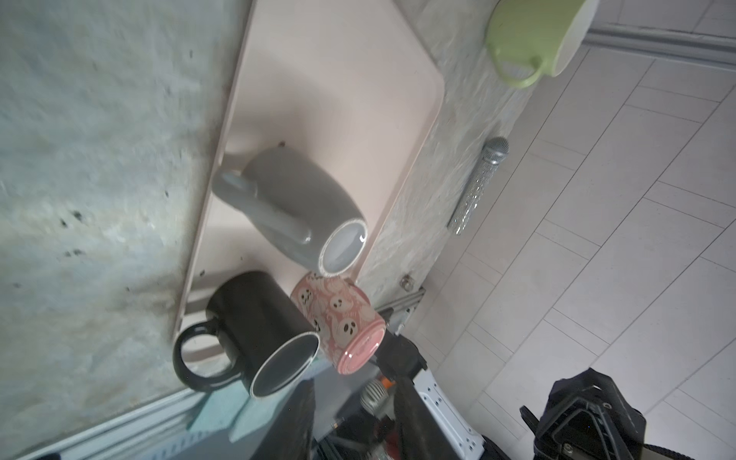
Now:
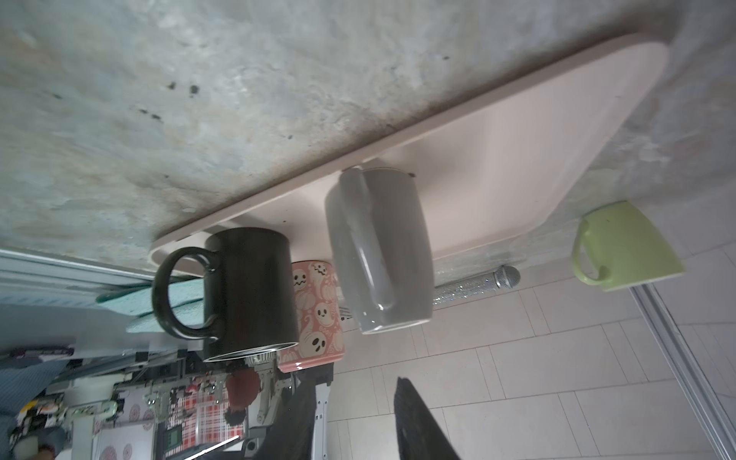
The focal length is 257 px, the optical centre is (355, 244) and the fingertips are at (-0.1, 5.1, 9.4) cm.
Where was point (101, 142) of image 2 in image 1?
[67, 296]
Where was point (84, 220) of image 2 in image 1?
[116, 365]
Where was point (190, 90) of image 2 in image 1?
[75, 217]
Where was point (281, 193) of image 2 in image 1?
[199, 237]
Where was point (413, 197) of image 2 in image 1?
[303, 161]
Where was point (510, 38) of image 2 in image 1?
[212, 1]
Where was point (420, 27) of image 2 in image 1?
[150, 54]
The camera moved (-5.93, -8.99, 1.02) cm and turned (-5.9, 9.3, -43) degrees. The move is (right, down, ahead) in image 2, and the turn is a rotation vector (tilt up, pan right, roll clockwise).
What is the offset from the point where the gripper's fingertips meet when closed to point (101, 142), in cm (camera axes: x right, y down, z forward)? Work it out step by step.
Same point in image 1: (67, 296)
Lens distortion: small
Without the rotation = (67, 296) rotated by (5.9, -9.3, 43) degrees = (9, -3)
Parallax in y = -3 - 142 = -145 px
Pixels from centre = -3 - 244 = -247 px
Depth = (focal length · move down - pixels from centre · move ahead) / parallax = (257 · (-8.99) - (-247) · 1.02) / (-145) = (-2310.43 - (-251.94)) / (-145) = -2058.49 / (-145) = 14.2 cm
Right of the camera ≈ -14.0 cm
Down from the camera ≈ -5.3 cm
From the fingertips = (right, down, depth) - fingertips = (-14.0, -5.3, 14.2) - (-0.1, 5.1, 9.4) = (-13.9, -10.4, 4.8) cm
Between the fingers? no
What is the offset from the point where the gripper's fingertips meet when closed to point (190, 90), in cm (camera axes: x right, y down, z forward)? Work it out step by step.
Same point in image 1: (75, 217)
Lens distortion: small
Without the rotation = (75, 217) rotated by (5.9, -9.3, 43) degrees = (84, -72)
Parallax in y = -72 - 90 = -162 px
Pixels from centre = -72 - 244 = -316 px
Depth = (focal length · move down - pixels from centre · move ahead) / parallax = (257 · (-8.99) - (-316) · 1.02) / (-162) = (-2310.43 - (-322.32)) / (-162) = -1988.11 / (-162) = 12.3 cm
Right of the camera ≈ -7.9 cm
Down from the camera ≈ -6.9 cm
From the fingertips = (right, down, depth) - fingertips = (-7.9, -6.9, 12.3) - (-0.1, 5.1, 9.4) = (-7.8, -12.0, 2.9) cm
Between the fingers? no
